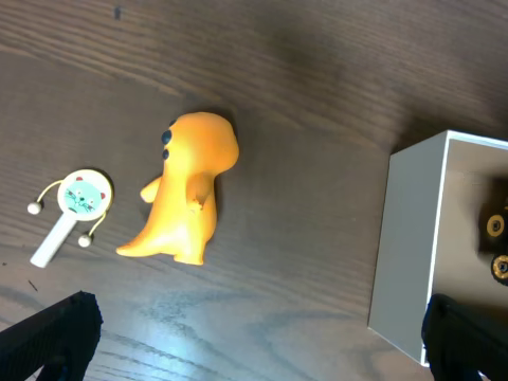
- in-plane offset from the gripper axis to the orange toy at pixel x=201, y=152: Left: 5 centimetres, down: 3 centimetres.
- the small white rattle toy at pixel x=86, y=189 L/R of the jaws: Left.
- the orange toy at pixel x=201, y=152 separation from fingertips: 22 centimetres.
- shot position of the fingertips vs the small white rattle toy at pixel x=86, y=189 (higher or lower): Lower.
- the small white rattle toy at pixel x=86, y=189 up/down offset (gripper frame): Down: 7 centimetres.
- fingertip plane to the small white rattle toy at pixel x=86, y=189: 23 centimetres.
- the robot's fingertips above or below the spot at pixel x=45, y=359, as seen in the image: Above.
